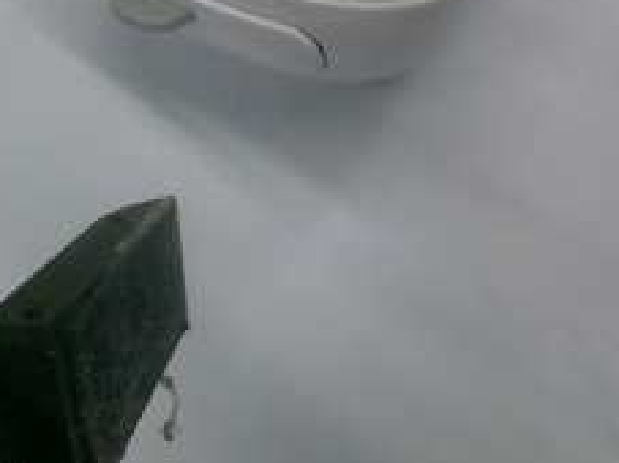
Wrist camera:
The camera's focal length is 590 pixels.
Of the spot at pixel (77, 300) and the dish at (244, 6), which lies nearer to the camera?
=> The closer one is the spot at pixel (77, 300).
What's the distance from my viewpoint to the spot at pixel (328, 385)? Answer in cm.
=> 16.8 cm from the camera.
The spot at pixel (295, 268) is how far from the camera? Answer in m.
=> The spot at pixel (295, 268) sits about 0.176 m away.
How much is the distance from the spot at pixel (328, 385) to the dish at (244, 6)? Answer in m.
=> It's about 0.102 m.
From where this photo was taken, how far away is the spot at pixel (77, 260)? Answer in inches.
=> Around 3.1 in.
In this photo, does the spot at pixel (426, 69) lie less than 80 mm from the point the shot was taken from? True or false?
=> false
